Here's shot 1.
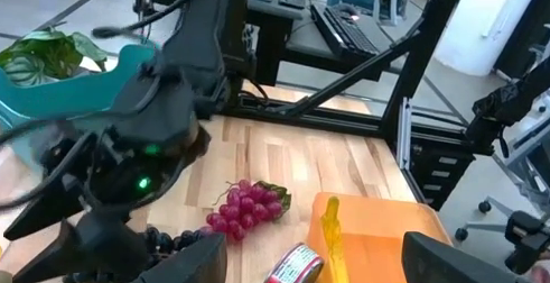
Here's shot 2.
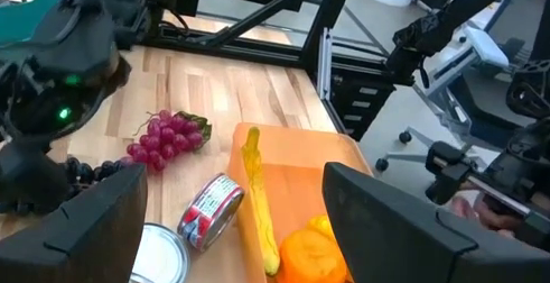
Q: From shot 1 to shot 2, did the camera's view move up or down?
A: down
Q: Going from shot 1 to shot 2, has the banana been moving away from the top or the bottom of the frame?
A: the bottom
